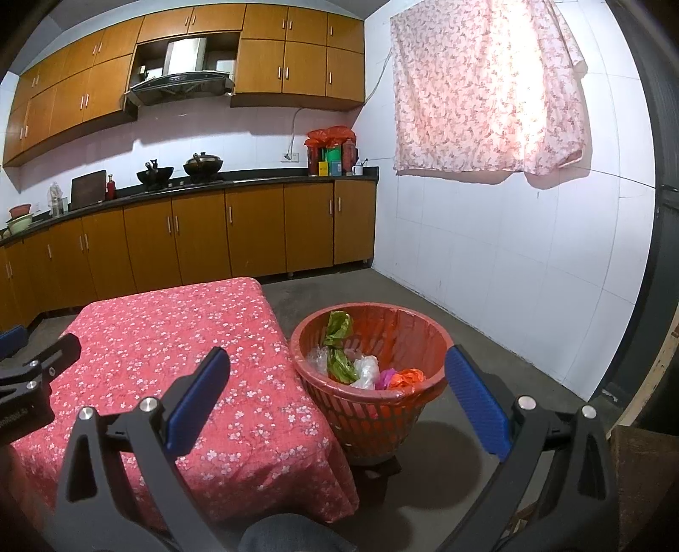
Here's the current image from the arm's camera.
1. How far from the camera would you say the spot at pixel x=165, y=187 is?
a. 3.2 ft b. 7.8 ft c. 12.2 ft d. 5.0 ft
d
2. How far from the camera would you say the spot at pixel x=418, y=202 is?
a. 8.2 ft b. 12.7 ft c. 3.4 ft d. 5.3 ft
d
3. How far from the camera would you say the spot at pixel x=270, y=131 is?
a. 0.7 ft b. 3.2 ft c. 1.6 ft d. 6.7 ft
d
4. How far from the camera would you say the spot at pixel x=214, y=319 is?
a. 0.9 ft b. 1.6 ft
b
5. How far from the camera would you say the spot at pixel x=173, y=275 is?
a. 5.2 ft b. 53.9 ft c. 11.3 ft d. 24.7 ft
a
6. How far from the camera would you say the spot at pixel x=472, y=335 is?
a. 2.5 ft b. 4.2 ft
b
